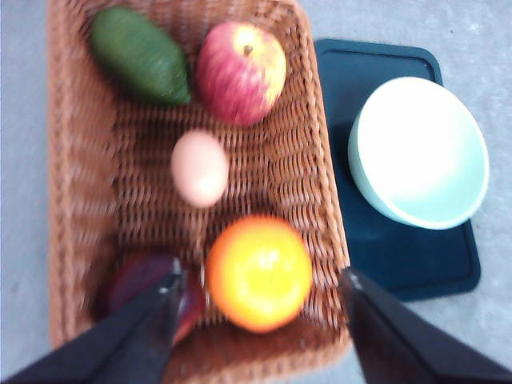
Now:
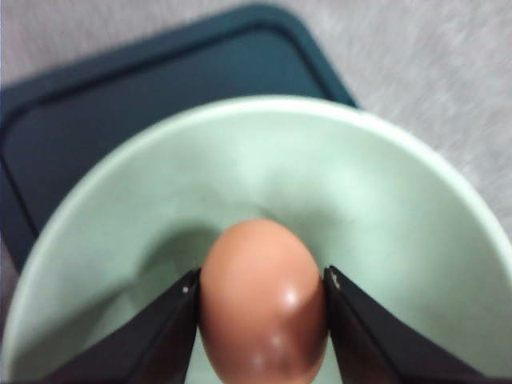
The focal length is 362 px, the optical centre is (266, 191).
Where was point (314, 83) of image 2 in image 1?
hidden
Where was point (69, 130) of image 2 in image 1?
[342, 65]
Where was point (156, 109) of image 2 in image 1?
[373, 72]
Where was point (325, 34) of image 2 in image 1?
[443, 74]
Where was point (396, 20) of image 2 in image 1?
[474, 82]
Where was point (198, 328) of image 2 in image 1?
on the gripper
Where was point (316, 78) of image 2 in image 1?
hidden
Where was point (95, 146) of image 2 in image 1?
[349, 76]
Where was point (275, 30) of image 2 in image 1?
[426, 62]
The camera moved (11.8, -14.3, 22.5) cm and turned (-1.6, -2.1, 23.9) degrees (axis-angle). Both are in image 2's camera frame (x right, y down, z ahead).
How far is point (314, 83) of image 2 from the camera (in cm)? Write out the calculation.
Match in image 1: hidden, so can't triangulate
Estimated depth ≈ 18.9 cm
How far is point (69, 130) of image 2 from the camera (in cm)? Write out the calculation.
Match in image 1: (342, 65)
Lens distortion: small
With the camera's turn undone = (342, 65) rotated by (1.6, 2.1, -23.9) degrees = (296, 30)
Shift in x = 296 − 69 = 227 px
Pixels from centre = 296 − 266 = 30 px
Depth = (focal length × move right − pixels from centre × move ahead) ÷ shift = (362 × 11.8 − 30 × 22.5) ÷ 227 = (4271.6 − 675) ÷ 227 = 3596.6 ÷ 227 = 15.8 cm
